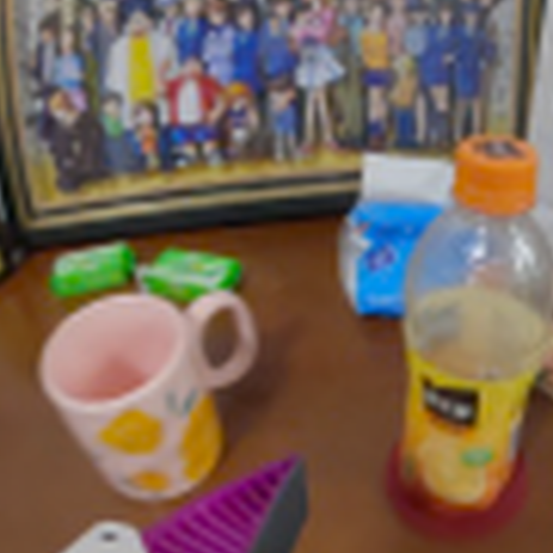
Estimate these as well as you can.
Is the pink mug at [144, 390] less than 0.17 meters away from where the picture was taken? no
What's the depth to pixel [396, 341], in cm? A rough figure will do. 41 centimeters
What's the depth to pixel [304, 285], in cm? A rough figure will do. 48 centimeters
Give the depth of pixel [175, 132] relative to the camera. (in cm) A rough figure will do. 53 centimeters
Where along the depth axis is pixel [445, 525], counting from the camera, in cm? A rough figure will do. 28 centimeters
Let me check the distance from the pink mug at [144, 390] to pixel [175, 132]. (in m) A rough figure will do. 0.33 meters
